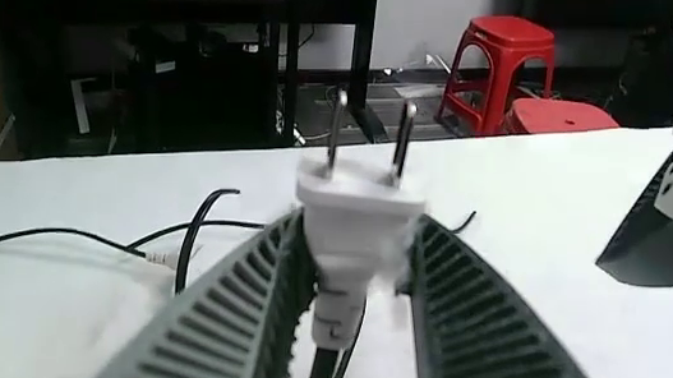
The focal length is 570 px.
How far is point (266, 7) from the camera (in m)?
1.335
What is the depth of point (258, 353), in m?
0.085
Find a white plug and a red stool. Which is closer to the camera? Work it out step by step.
White plug: at (360, 207), depth ~ 11.1 cm
Red stool: at (531, 116), depth ~ 150.0 cm
Depths: 11.1 < 150.0
Closer: white plug
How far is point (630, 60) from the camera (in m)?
2.227
